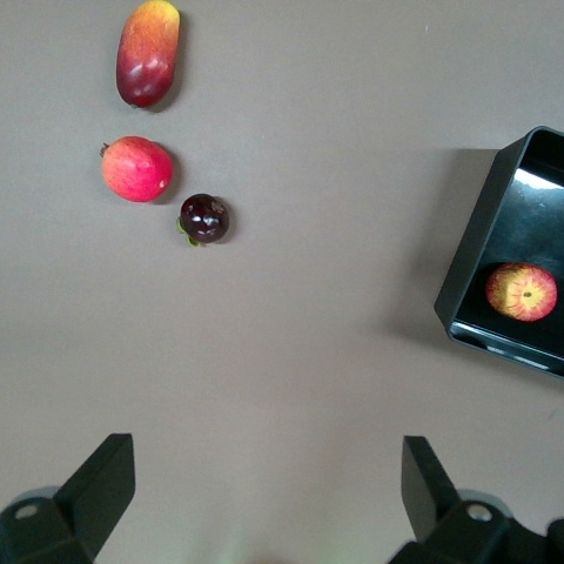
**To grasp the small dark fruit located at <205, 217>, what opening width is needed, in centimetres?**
6.1

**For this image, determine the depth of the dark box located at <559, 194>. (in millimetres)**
568

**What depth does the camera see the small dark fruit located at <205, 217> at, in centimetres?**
54.4

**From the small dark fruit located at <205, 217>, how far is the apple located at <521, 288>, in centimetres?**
38.0

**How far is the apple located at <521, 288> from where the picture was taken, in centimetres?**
52.6

